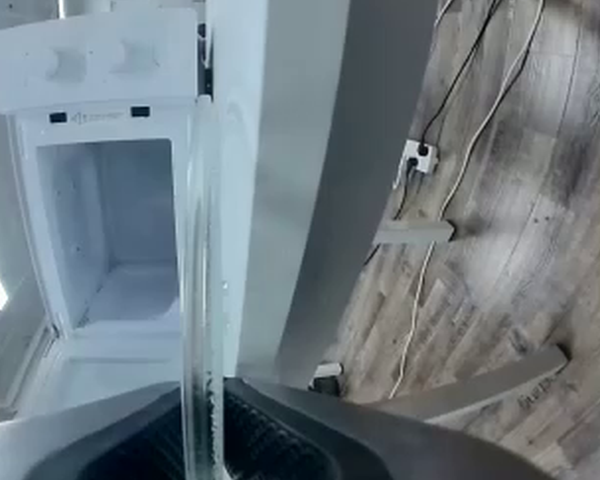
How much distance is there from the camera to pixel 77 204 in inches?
16.91

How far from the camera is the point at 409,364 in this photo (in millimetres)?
1106

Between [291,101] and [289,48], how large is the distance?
14mm

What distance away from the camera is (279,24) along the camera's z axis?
0.066 m

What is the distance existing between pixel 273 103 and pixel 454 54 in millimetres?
1013

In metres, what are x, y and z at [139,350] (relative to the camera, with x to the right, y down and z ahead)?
(-0.218, 0.159, 0.360)

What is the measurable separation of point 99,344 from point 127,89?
34.6 centimetres

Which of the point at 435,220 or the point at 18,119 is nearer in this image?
the point at 18,119

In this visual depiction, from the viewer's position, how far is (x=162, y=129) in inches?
12.13

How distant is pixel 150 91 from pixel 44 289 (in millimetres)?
314

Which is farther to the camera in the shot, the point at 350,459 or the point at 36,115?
the point at 36,115

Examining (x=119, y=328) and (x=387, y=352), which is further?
(x=387, y=352)

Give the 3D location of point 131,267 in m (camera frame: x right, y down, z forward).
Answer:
(-0.359, 0.061, 0.570)

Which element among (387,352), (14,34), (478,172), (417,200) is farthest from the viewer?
(387,352)

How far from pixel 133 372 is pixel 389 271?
3.497 ft

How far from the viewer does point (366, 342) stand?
1.394 m

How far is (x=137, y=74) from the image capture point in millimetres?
251

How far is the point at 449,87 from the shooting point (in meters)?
0.859

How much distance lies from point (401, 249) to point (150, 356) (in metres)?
0.997

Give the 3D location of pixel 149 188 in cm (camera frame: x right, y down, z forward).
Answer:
(-29.5, -10.5, 53.4)

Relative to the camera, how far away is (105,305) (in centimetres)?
43.7

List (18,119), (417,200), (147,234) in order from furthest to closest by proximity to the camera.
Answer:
(417,200) > (147,234) > (18,119)

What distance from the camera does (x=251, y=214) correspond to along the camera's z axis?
10.2 centimetres
